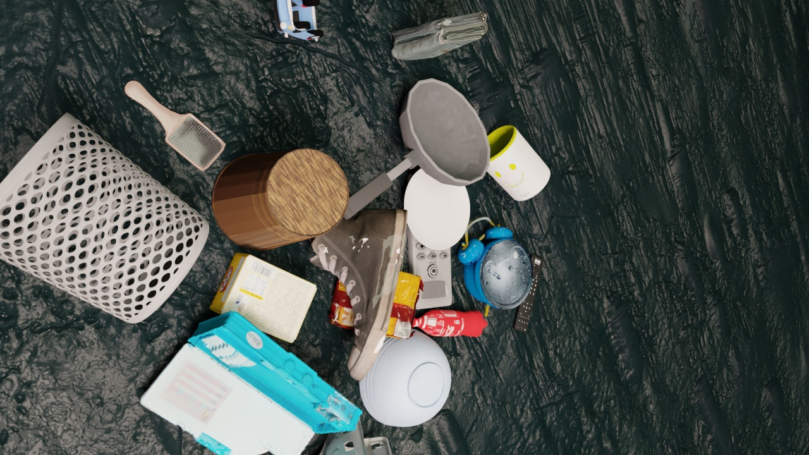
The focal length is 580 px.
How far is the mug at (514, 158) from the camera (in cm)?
98.5
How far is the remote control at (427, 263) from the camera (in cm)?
92.7
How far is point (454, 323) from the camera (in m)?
0.908
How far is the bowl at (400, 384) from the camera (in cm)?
87.4
